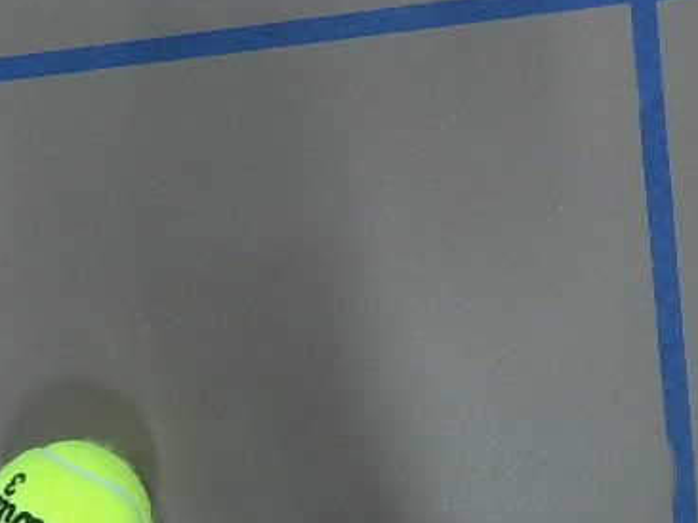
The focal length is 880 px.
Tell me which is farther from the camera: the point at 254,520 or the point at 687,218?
the point at 254,520

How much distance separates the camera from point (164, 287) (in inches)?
14.74

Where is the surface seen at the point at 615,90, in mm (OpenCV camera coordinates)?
(107, -69, 355)

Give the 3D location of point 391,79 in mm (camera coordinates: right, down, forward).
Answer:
(18, -75, 360)

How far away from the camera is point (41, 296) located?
1.242ft

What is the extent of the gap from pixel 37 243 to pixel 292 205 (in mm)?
113

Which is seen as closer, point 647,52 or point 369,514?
point 647,52

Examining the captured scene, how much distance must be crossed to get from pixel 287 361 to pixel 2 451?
0.439ft

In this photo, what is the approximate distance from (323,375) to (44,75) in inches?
6.86

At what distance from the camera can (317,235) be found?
368 mm

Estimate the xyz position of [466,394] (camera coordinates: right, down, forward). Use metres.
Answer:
(0.049, 0.055, 0.371)

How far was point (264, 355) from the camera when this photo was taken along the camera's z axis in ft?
1.228

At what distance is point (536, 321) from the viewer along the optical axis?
36.6cm

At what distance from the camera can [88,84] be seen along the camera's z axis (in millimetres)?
368

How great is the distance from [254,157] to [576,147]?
0.433 ft

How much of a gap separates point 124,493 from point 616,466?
19.9cm

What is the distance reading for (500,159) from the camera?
360mm

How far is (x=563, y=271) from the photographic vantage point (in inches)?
14.30

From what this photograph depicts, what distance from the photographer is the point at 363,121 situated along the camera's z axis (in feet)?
1.189

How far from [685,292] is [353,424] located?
5.75 inches
